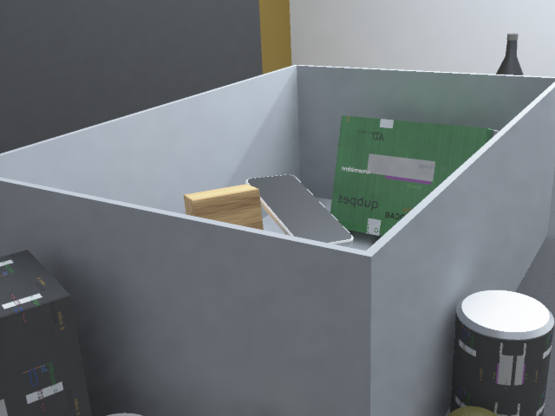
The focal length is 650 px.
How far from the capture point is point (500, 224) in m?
0.646

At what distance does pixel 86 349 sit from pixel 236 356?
0.162 meters

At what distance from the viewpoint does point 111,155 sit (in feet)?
2.376

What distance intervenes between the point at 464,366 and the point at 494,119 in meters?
0.475

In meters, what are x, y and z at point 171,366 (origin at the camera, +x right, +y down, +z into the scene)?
(-0.080, 0.119, 0.494)

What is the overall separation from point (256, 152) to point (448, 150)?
28.4 cm

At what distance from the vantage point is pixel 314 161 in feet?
3.527

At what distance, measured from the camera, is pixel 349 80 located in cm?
99.4

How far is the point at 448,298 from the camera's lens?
0.522 meters

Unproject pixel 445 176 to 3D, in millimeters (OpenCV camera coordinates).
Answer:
(216, -41, 844)

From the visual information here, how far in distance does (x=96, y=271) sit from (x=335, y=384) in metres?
0.208

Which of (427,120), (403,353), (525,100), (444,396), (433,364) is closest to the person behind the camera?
(403,353)

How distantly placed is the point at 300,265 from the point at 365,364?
0.071 metres

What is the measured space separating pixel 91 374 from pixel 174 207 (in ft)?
1.022

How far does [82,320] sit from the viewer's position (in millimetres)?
536

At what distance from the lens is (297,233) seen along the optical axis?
2.374 ft

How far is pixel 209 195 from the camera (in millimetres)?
713

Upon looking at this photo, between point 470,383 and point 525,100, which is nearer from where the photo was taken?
point 470,383

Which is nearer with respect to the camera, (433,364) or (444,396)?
(433,364)

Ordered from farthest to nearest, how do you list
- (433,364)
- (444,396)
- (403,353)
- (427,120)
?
1. (427,120)
2. (444,396)
3. (433,364)
4. (403,353)

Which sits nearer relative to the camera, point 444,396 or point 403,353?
point 403,353

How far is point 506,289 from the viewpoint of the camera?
2.376ft

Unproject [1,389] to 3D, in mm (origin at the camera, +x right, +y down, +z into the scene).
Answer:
(-182, 119, 431)
